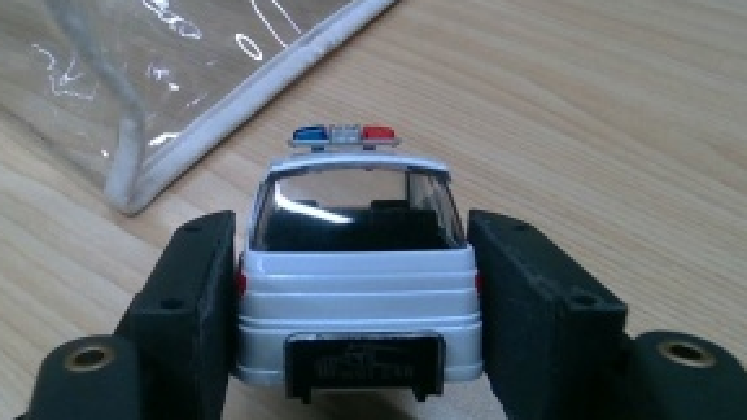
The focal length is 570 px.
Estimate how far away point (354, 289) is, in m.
0.08
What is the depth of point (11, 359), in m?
0.13
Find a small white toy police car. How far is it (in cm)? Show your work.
Location: (359, 278)
Edges: (239, 263), (473, 263)
Span in pixels = 473 − 239 = 234 px
Physical span ≈ 3.5 cm
Distance = focal length × physical span / span in pixels = 570 × 3.5 / 234 = 8.5 cm
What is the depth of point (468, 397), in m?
0.12
